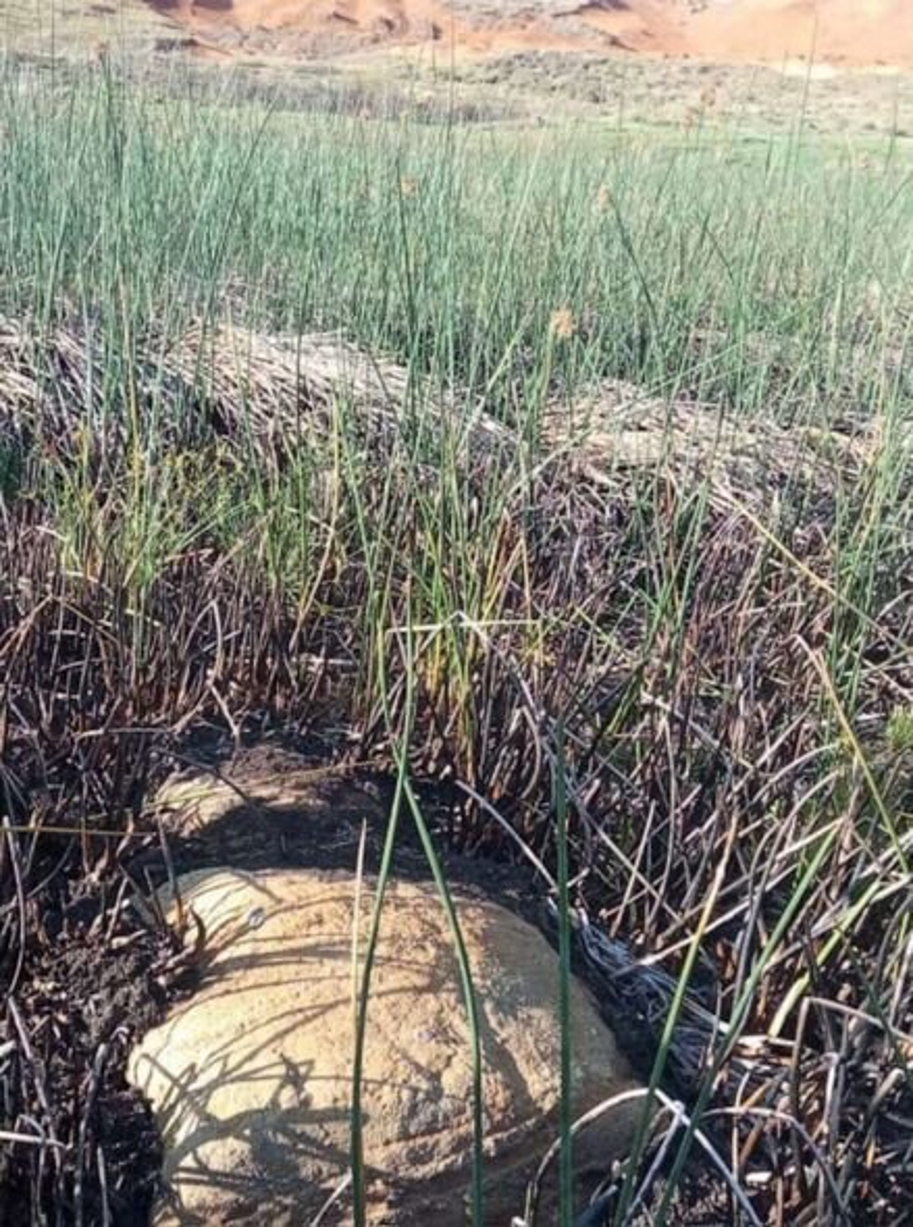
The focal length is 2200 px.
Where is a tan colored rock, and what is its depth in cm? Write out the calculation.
Position in the image: (261, 795)
Edges: (154, 801), (369, 789)
Span in pixels = √((369 − 154)² + (801 − 789)²) = 215 px
Physical span ≈ 27.0 cm
Depth = focal length × physical span / span in pixels = 2200 × 27.0 / 215 = 276.3 cm
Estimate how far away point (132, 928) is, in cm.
245.9
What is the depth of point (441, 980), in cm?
240.1
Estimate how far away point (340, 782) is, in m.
2.816
